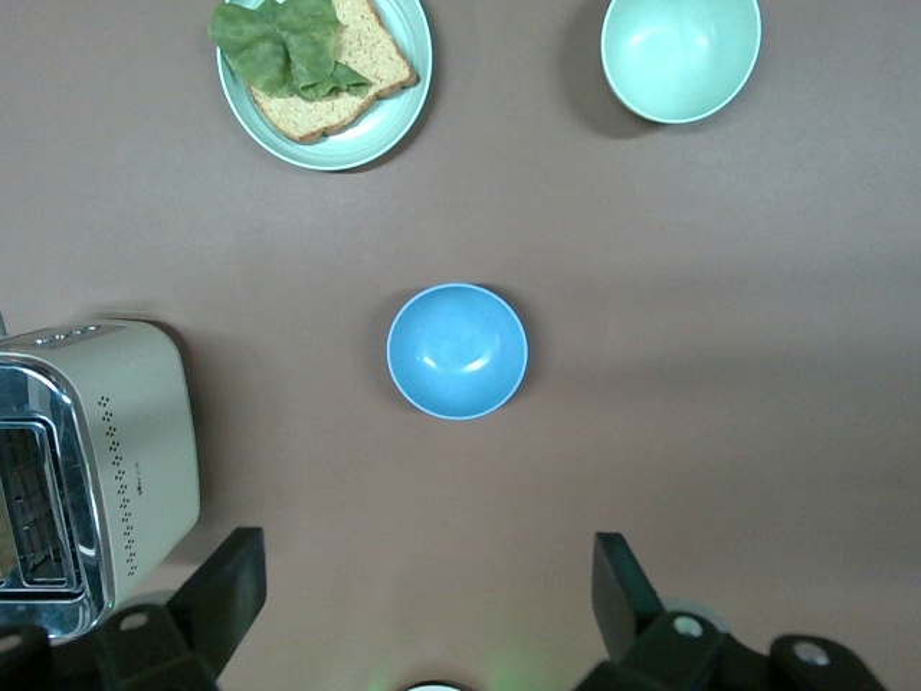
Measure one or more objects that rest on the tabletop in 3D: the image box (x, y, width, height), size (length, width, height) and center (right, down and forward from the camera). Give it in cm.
blue bowl: [387, 284, 141, 136]; [13.7, 13.2, 3.7]; [-0.2, 0.5, 57.6] cm

